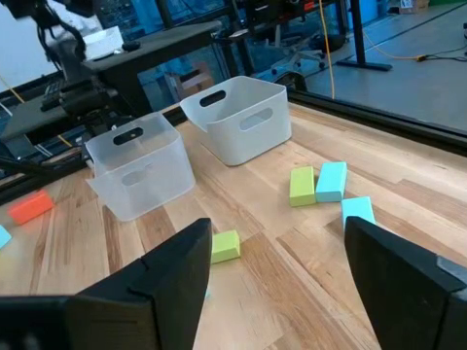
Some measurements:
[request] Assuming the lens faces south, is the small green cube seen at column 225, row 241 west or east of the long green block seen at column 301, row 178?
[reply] east
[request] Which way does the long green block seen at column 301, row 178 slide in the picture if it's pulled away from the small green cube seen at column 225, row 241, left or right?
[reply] right
